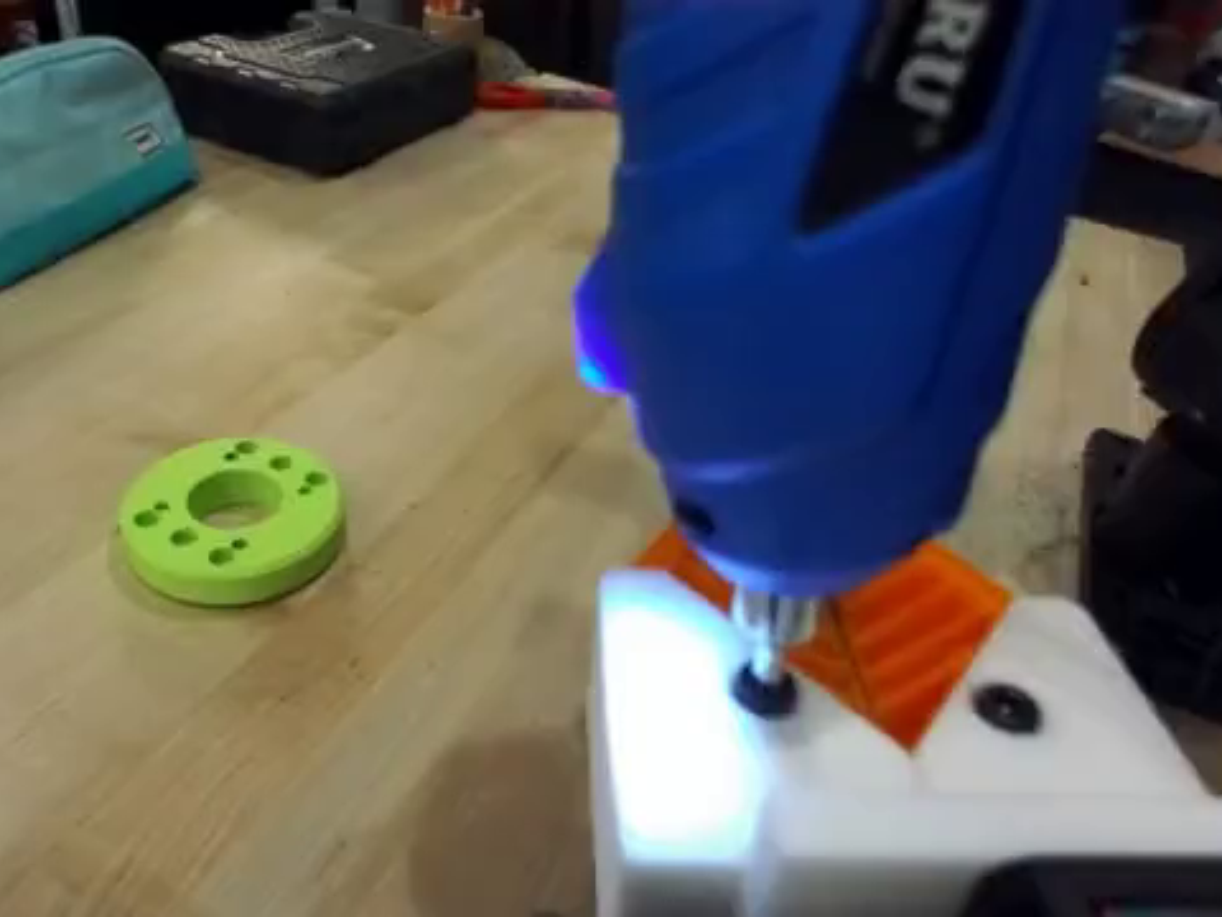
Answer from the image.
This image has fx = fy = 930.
Q: Hey, how wide's the light-green disc? I need it in mm. Tell me briefly.
A: Best guess: 86 millimeters.
Q: Please estimate how far the teal pouch at (24, 154) lies from the light-green disc at (255, 482). I need it in mm. Tell me briefly.
A: Just about 291 millimeters.
Q: checking depth order, the teal pouch or the light-green disc nearer the camera? Tell me briefly.
A: The light-green disc is nearer.
